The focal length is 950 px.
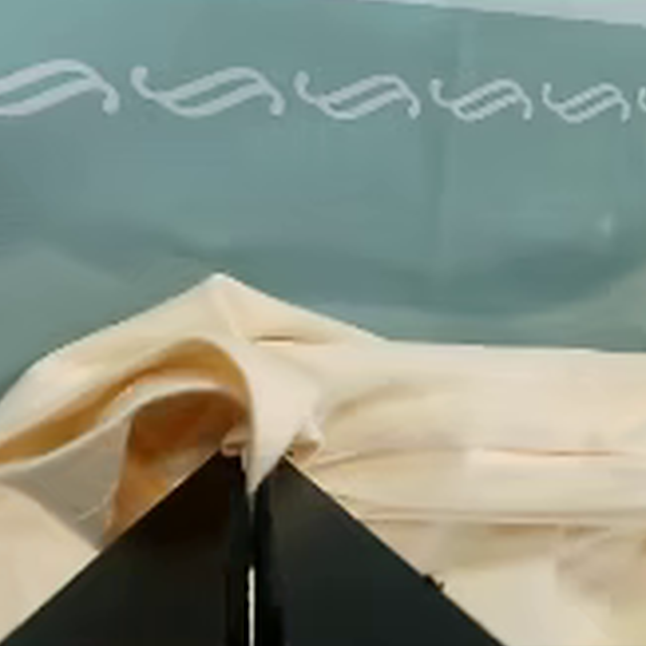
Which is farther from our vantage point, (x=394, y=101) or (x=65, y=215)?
(x=394, y=101)

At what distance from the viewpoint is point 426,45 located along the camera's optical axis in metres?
0.202

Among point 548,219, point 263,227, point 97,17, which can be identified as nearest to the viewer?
point 97,17

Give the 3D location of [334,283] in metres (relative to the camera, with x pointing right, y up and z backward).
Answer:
(0.003, 0.009, -0.205)

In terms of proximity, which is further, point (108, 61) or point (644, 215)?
point (644, 215)

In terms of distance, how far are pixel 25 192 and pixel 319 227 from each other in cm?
6.3

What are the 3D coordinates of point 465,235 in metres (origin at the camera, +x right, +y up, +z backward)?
(0.033, 0.020, -0.225)

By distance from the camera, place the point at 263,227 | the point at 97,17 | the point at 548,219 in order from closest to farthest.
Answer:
the point at 97,17, the point at 263,227, the point at 548,219

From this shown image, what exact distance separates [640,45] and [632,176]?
33 mm

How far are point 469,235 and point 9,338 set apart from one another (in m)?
0.110

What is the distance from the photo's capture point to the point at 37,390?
157 millimetres

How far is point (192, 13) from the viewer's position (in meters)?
0.169

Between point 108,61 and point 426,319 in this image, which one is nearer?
point 108,61

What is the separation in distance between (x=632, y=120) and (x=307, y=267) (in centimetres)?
10.3

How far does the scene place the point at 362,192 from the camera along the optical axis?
20.3 centimetres

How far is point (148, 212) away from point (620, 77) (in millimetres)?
131

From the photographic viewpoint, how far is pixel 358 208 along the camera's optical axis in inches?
8.01

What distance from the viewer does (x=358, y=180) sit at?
202 mm

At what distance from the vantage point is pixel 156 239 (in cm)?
17.7

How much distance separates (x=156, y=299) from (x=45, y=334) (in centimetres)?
2.2

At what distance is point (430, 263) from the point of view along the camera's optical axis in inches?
8.67

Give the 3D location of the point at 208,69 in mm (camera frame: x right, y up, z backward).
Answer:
(-21, 47, -174)

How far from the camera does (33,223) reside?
0.534 feet
